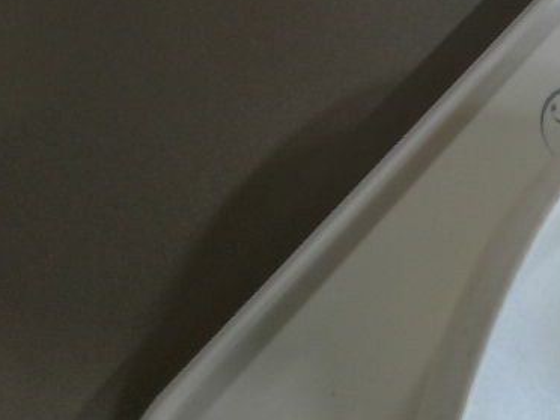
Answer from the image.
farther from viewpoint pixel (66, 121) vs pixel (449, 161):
pixel (449, 161)
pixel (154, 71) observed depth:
6.6 inches
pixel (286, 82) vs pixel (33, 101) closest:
pixel (33, 101)
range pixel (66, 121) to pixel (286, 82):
2.2 inches
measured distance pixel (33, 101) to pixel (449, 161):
4.5 inches
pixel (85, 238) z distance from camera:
6.4 inches
